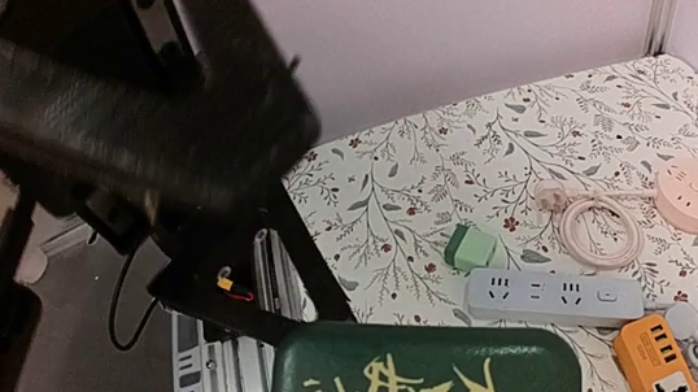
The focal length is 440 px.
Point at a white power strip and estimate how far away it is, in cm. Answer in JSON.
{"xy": [497, 295], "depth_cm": 41.2}
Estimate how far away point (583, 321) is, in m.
0.397
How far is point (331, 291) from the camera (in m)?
0.139
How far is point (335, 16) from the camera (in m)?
0.522
